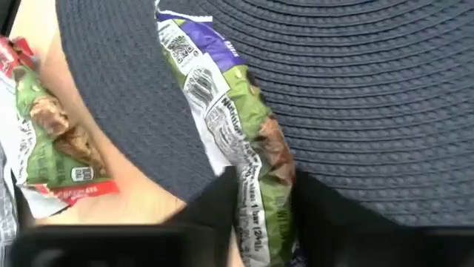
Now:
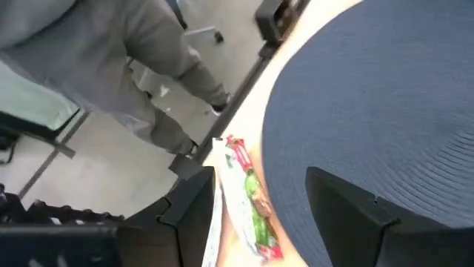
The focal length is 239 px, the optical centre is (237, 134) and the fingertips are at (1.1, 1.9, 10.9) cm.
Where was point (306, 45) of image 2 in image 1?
out of view
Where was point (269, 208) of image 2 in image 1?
[72, 123]
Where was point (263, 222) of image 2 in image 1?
[51, 145]
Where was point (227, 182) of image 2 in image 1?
out of view
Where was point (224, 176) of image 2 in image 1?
out of view
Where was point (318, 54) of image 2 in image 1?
out of view
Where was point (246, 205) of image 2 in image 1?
[28, 129]
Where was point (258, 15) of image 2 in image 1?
out of view
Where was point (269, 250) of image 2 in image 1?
[82, 187]
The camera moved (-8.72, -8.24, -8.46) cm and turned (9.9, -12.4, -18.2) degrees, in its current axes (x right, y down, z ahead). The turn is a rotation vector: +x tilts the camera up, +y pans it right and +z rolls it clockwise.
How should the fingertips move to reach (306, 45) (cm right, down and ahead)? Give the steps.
In image 1: out of view, so can't triangulate
Estimated depth ≈ 30.2 cm
Right of the camera = (x − centre x) × depth ÷ focal length = (306 − 237) × 30.2 ÷ 239 = 8.7 cm
Down from the camera = (y − centre y) × depth ÷ focal length = (45 − 134) × 30.2 ÷ 239 = -11.2 cm
Offset = (right, down, depth) − fingertips = (8.7, -11.2, 30.2) − (1.1, 1.9, 10.9) = (7.6, -13.1, 19.3) cm
Between the fingers? no
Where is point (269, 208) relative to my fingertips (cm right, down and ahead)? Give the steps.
In image 1: (72, 123)
Lens distortion: small
Without the rotation = (72, 123) rotated by (-9.9, 12.4, 18.2) degrees = (144, 125)
Parallax in x = 144 − 269 = -125 px
Pixels from centre = 144 − 237 = -93 px
Depth = (focal length × move right − pixels from centre × move ahead) ÷ parallax = (239 × (-8.72) − (-93) × (-8.46)) ÷ (-125) = (-2084.08 − 786.78) ÷ (-125) = -2870.86 ÷ (-125) = 23.0 cm
Right of the camera = (x − centre x) × depth ÷ focal length = (269 − 237) × 23.0 ÷ 239 = 3.1 cm
Down from the camera = (y − centre y) × depth ÷ focal length = (208 − 134) × 23.0 ÷ 239 = 7.1 cm
Offset = (right, down, depth) − fingertips = (3.1, 7.1, 23.0) − (1.1, 1.9, 10.9) = (2.0, 5.2, 12.1) cm
Between the fingers? no
